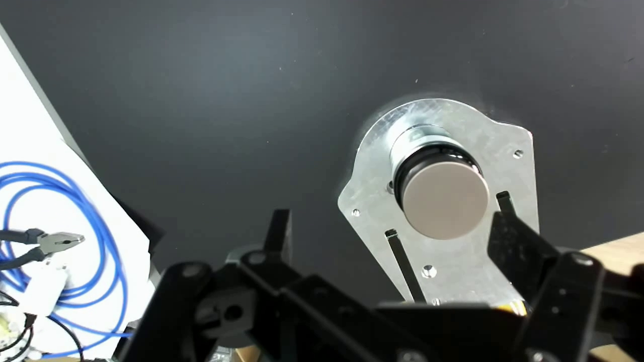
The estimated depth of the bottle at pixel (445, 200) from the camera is 238 mm.
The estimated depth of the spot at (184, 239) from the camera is 440 mm.
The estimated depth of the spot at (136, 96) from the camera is 392 mm.
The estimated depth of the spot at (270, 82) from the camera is 366 mm.
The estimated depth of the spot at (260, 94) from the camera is 371 mm.
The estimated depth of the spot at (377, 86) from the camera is 353 mm.
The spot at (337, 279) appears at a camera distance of 429 mm.
